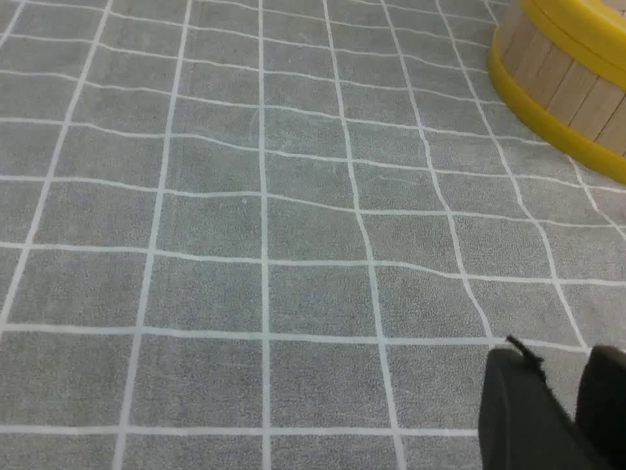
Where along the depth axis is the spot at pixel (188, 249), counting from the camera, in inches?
The spot at pixel (188, 249) sits about 9.8 inches away.
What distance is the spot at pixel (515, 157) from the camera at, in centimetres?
Roughly 35.1 centimetres from the viewpoint.
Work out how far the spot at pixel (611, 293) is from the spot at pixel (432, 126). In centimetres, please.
Around 13.9 centimetres.
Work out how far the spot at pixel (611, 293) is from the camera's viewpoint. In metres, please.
Around 0.282 metres.
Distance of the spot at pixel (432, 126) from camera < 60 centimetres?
yes
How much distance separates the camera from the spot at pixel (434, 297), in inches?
That's 10.1 inches.
